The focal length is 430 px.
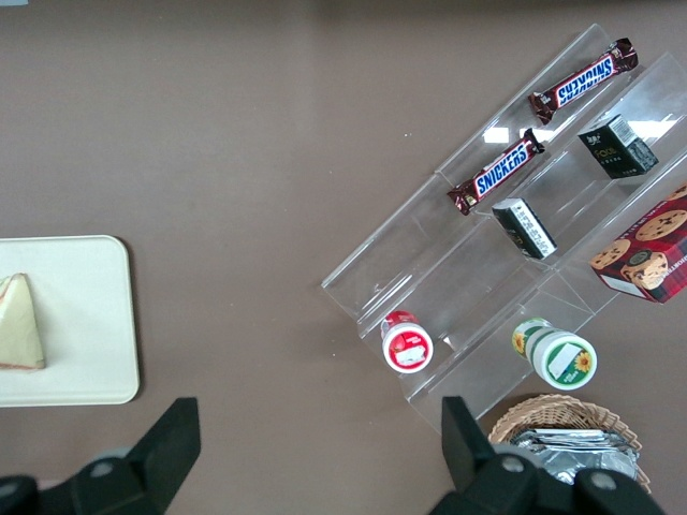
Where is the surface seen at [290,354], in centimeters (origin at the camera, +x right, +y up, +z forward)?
(-8.8, -14.8, 62.6)

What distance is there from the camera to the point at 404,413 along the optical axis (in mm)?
634

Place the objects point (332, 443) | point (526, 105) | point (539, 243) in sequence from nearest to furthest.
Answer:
point (539, 243), point (526, 105), point (332, 443)

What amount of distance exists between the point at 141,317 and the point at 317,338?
26.0 cm

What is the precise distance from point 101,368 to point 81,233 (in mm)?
202

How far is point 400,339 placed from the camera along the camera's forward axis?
0.433 meters

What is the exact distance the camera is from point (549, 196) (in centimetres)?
59.5

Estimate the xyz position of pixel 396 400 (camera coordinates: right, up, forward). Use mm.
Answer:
(69, -218, 633)

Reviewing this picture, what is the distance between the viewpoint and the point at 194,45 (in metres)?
0.584

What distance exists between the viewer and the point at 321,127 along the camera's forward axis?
594mm

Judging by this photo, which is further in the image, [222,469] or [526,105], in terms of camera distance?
[222,469]

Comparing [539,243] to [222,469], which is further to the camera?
[222,469]

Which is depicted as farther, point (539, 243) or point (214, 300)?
point (214, 300)

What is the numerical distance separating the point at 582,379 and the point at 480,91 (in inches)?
15.56

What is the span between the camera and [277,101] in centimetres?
59.1

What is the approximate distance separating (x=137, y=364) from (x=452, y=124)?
0.572 m

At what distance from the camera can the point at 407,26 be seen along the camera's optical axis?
580mm

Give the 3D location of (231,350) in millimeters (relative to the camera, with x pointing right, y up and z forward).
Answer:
(-175, -142, 628)

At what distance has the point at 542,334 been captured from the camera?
1.330 ft

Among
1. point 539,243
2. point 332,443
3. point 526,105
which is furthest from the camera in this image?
point 332,443

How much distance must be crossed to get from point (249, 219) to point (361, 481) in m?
0.428

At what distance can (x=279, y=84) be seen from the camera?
0.588 m

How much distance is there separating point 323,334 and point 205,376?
18.7 centimetres
